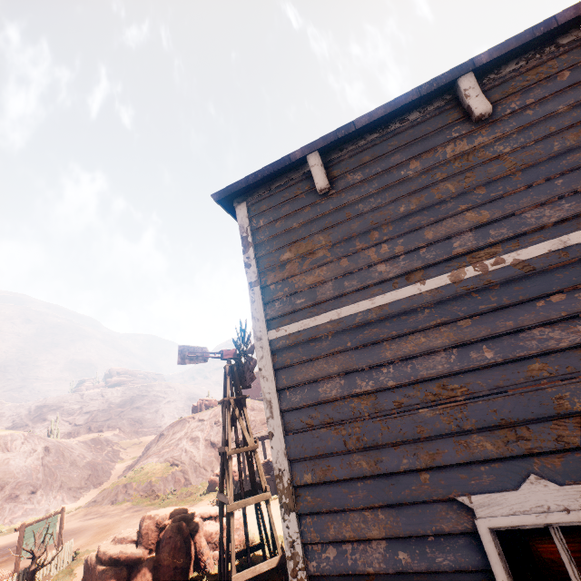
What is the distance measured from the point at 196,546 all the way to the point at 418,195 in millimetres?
13418

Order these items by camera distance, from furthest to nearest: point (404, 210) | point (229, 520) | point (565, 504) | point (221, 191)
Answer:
point (229, 520), point (221, 191), point (404, 210), point (565, 504)

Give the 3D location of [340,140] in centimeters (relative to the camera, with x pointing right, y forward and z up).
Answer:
(62, 356, 184)

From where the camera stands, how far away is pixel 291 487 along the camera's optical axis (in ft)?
8.83

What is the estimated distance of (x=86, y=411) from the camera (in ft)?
212

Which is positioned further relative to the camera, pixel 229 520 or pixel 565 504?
pixel 229 520

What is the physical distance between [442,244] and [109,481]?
174 ft

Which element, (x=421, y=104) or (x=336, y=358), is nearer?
(x=336, y=358)

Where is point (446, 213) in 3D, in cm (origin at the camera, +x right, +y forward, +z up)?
(156, 290, 77)

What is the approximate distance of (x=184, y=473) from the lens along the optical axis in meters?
30.9

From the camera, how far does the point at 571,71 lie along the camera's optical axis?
9.34ft

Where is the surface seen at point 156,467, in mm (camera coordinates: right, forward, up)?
(-14995, 32531, -19875)

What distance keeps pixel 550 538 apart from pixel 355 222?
7797mm

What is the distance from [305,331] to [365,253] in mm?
1062

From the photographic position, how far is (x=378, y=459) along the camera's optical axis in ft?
8.20

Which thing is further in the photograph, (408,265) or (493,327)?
(408,265)

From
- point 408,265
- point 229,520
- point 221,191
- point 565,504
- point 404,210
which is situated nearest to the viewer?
point 565,504

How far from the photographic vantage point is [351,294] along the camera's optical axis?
10.0 feet

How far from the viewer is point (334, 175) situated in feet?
11.8

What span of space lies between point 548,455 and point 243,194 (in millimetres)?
4120

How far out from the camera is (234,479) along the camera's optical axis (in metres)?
25.2

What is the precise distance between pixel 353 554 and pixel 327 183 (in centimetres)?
362

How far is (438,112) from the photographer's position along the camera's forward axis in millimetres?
3291
